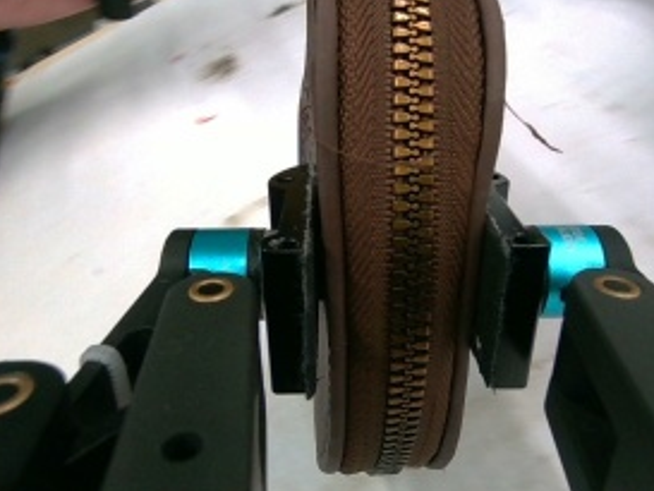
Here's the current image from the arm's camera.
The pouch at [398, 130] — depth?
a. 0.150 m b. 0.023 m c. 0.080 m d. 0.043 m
c
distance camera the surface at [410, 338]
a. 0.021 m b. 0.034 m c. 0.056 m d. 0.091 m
d
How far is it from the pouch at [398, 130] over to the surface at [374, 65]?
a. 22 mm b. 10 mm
b
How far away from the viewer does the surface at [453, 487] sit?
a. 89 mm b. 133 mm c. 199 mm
b
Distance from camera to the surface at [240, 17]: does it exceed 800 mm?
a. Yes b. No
b
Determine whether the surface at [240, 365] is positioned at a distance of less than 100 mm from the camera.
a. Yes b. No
a
